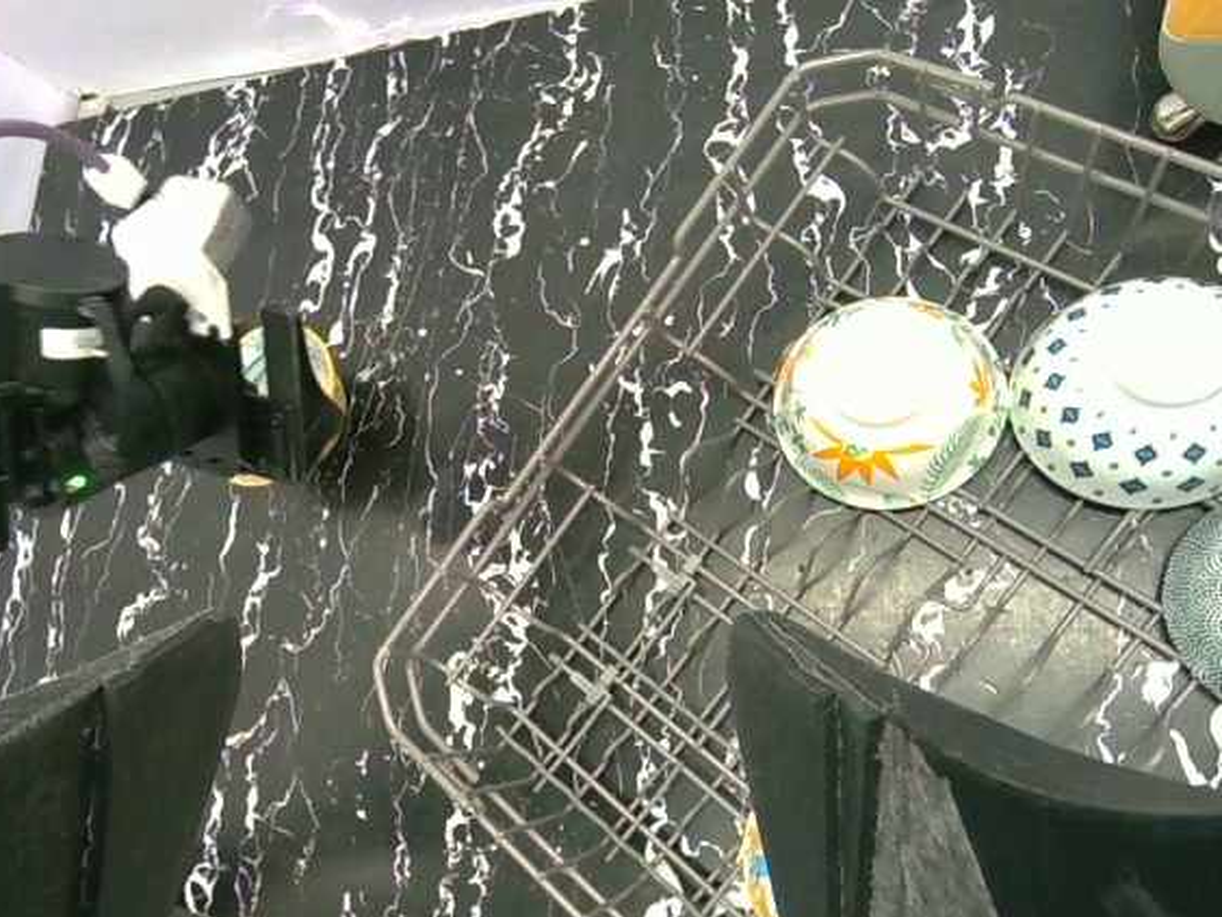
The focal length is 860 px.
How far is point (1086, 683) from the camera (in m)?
0.423
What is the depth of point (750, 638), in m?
0.139
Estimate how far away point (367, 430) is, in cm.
64.0
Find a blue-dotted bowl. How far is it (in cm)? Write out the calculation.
Location: (1119, 378)
Opposite edges: (1115, 285), (1115, 506)
Size in the image = 506 - 285 = 221 px
Physical size ≈ 10.5 cm
Depth = focal length · physical size / size in the image = 860 · 10.5 / 221 = 40.9 cm
